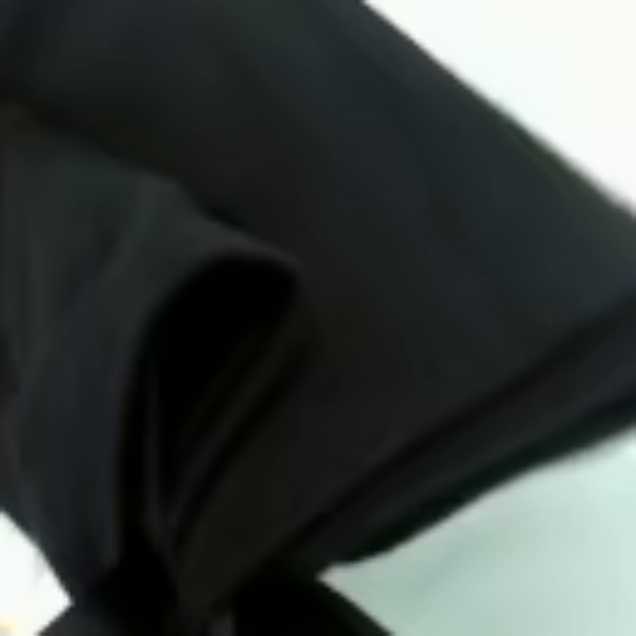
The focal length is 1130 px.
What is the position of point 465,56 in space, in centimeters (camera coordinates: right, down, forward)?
(3.8, -6.9, 30.5)

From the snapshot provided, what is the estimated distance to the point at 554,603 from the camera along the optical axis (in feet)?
1.095

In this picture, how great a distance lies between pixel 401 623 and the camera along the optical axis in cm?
35.3

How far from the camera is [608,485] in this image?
320mm

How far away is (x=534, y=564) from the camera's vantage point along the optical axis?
33.3cm

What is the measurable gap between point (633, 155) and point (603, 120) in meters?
0.011

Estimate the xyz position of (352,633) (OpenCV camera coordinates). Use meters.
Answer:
(0.005, 0.042, 0.151)

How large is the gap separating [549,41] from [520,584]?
0.153 metres

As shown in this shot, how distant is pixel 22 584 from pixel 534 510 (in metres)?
0.199

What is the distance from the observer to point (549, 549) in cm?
33.0

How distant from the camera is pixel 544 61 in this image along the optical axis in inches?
11.73

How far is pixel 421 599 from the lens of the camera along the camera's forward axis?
348 mm

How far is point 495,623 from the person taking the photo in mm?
341

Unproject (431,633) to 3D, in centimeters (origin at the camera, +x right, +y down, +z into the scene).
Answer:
(3.4, 9.6, 35.0)

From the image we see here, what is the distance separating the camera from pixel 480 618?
342 millimetres
